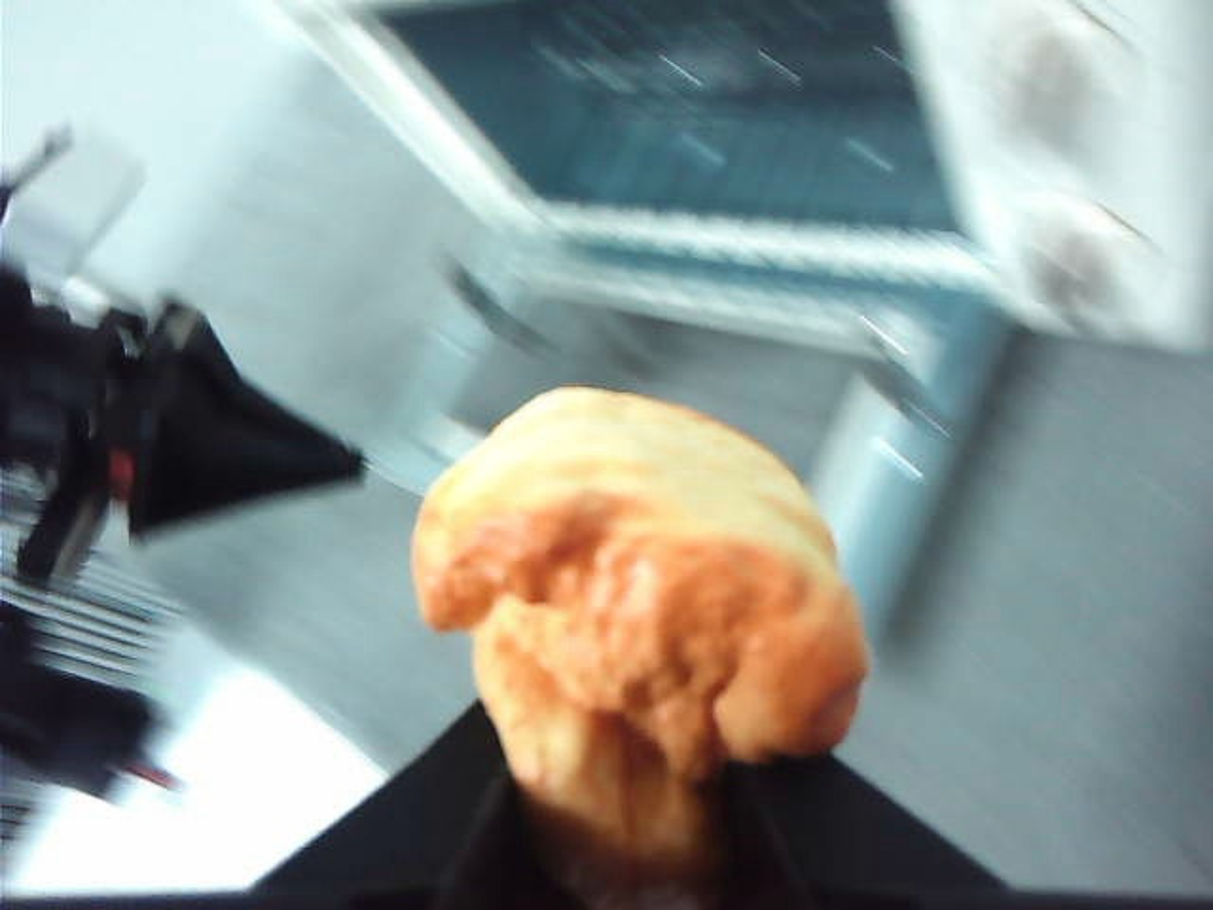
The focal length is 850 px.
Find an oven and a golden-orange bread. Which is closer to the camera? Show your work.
Oven: pixel (1062, 154), depth: about 24.4 cm
Golden-orange bread: pixel (635, 571), depth: about 7.6 cm
Comparison: 7.6 < 24.4
Answer: golden-orange bread
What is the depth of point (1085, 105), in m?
0.224
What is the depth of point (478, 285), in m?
0.563
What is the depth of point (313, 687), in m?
0.480
